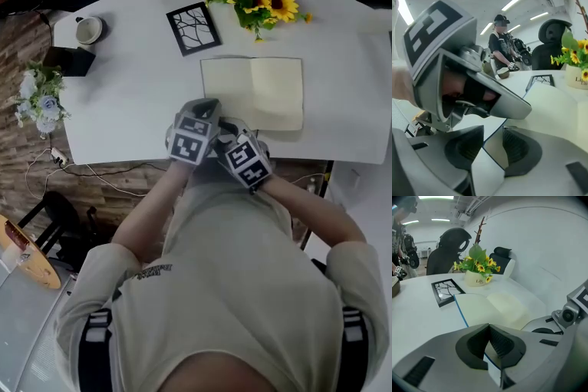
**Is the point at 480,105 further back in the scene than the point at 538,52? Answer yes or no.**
no

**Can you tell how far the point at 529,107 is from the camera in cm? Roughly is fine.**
10

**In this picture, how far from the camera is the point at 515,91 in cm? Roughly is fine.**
29

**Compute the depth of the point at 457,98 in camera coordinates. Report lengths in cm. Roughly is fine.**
8

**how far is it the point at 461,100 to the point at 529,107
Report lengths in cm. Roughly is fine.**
11

